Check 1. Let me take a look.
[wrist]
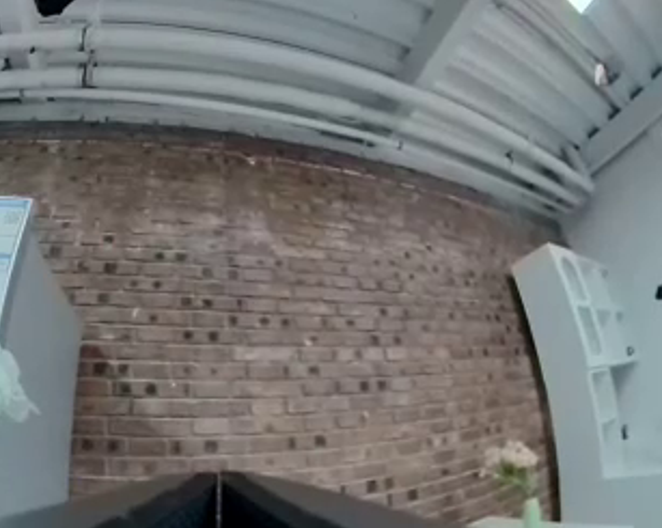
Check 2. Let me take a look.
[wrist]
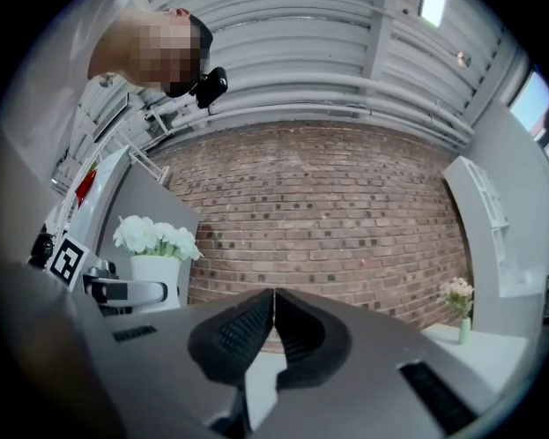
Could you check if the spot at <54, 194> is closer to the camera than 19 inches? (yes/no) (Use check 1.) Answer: No
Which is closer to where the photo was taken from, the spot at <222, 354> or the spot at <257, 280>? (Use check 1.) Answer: The spot at <222, 354>
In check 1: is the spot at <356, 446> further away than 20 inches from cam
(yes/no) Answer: Yes
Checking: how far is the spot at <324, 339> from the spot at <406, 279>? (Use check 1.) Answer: 21.3 inches
